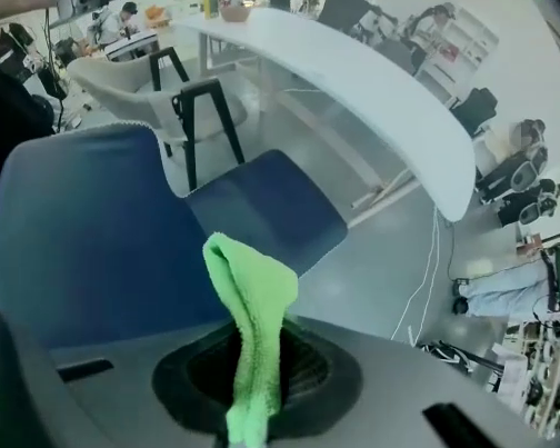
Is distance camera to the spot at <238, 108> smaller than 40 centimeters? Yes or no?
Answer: no
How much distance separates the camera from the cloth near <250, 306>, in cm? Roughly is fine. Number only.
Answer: 9
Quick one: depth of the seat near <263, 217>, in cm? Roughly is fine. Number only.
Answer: 46
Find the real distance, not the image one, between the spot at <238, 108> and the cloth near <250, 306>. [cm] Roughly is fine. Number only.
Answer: 69
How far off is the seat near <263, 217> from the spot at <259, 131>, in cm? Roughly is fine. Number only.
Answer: 92
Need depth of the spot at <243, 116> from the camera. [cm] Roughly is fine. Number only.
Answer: 57
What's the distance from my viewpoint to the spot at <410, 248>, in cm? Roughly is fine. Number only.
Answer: 104
